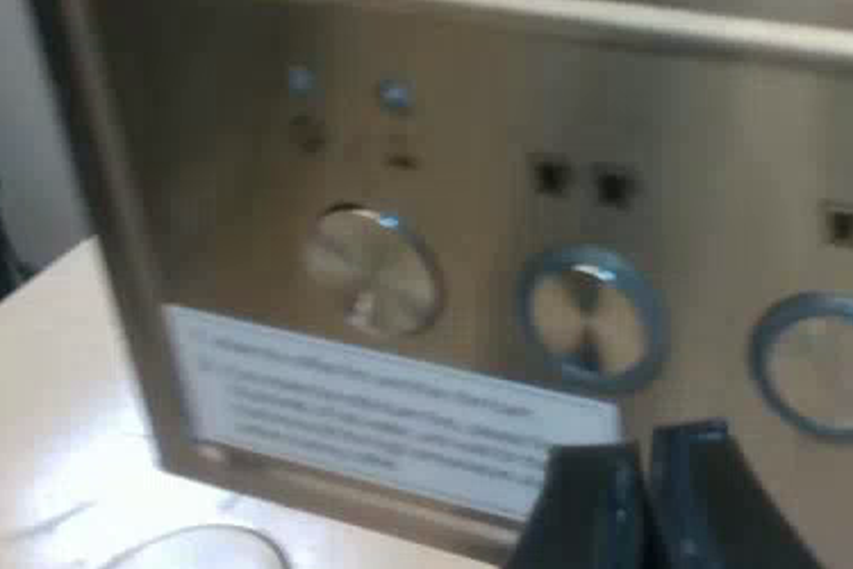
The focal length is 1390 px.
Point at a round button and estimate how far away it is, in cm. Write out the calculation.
Position in the image: (367, 256)
Opposite edges: (328, 211), (422, 328)
Apparent span = sqrt((422 - 328)^2 + (328 - 211)^2) = 150 px
Real span: about 1.9 cm
Depth = focal length * real span / apparent span = 1390 * 1.9 / 150 = 17.6 cm
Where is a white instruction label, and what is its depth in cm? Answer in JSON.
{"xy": [451, 435], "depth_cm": 18.4}
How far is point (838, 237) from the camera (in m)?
0.146
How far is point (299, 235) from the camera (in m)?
0.176
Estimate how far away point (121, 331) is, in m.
0.201
